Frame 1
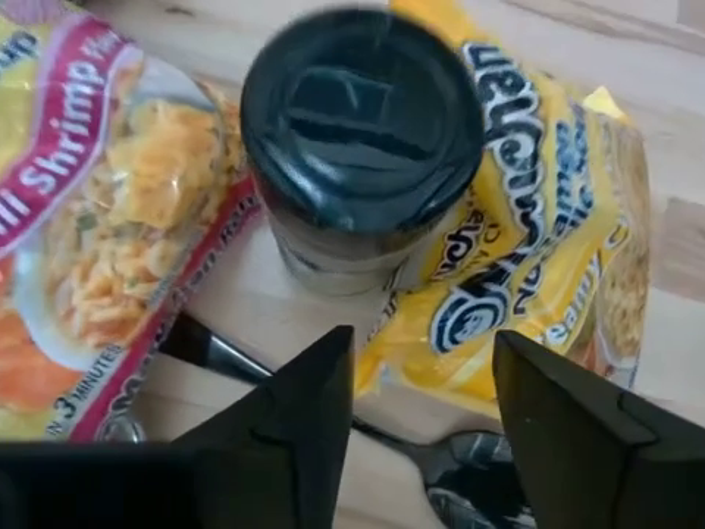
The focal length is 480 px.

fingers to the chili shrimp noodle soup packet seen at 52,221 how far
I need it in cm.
11 centimetres
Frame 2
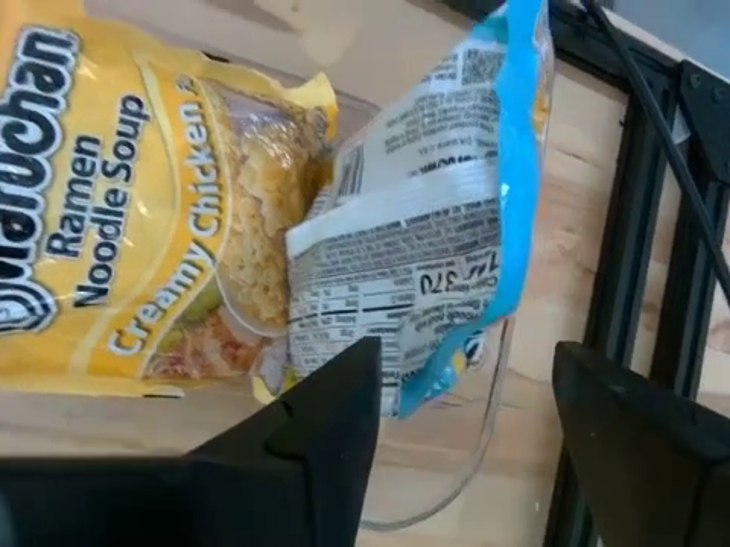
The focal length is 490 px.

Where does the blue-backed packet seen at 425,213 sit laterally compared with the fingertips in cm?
1 centimetre to the left
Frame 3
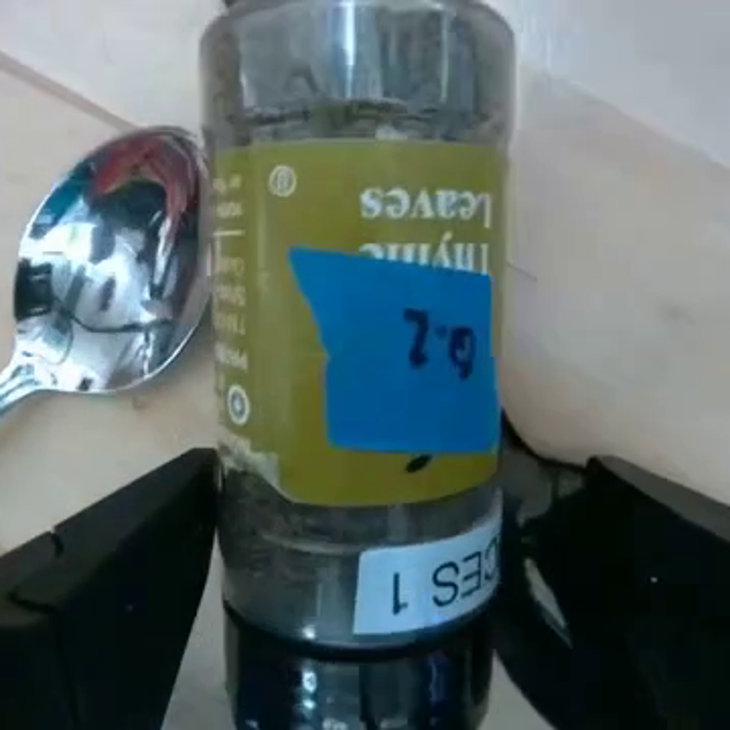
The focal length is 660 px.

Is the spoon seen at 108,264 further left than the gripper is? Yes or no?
Yes
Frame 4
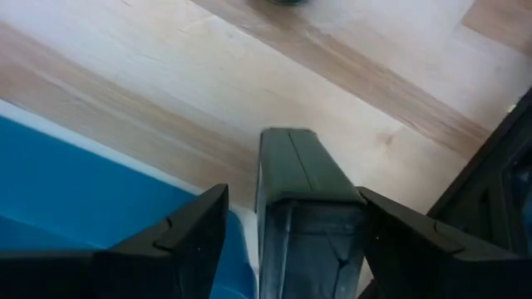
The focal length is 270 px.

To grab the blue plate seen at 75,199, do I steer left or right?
Left
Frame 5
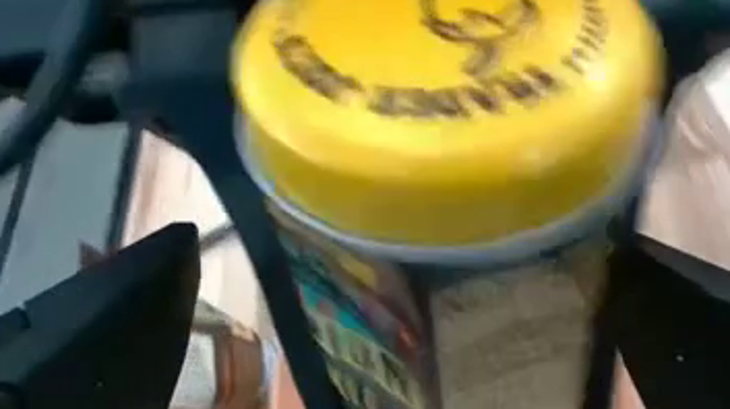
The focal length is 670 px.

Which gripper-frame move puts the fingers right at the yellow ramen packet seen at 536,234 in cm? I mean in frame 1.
3 centimetres to the right / 2 centimetres up / 2 centimetres forward
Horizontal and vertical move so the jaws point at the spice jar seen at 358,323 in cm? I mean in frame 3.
1 centimetre to the left / 3 centimetres up
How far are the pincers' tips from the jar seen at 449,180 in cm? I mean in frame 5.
5 centimetres
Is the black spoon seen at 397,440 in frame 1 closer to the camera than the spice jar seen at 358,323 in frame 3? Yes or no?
No
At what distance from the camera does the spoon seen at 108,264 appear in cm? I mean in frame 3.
11 centimetres
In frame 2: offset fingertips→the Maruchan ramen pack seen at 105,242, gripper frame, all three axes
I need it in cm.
11 centimetres to the left / 1 centimetre up / 5 centimetres forward
